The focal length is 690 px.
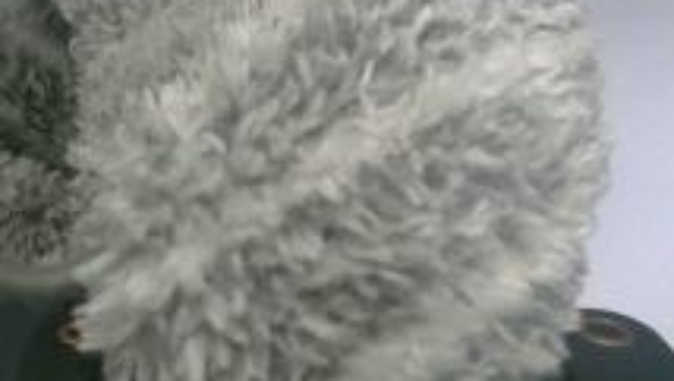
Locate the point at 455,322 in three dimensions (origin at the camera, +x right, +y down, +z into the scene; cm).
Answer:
(1.1, 1.2, 6.4)

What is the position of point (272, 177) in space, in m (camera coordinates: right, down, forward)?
(-0.006, -0.001, 0.063)

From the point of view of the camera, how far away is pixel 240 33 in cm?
6.7

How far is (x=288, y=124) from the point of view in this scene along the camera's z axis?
0.065 meters

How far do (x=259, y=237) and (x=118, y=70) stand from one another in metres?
0.024

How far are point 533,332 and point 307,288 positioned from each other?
0.024 m

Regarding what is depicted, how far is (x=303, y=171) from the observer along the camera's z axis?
63 millimetres

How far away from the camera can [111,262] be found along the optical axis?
63 millimetres

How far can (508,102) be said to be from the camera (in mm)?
68

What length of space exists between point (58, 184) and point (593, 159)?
0.229 ft

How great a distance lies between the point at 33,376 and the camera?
6.7 centimetres

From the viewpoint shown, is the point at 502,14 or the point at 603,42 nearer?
the point at 502,14

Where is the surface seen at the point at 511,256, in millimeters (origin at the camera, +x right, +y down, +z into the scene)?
(16, 6, 67)

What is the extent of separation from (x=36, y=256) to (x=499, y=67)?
67 mm

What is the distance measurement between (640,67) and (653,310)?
0.203 feet

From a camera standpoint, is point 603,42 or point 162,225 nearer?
point 162,225

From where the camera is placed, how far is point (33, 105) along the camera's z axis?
9.6cm

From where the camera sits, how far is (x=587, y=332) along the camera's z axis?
8.0cm

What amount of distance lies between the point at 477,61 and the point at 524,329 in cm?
2.6

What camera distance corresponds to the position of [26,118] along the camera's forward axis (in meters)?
0.096
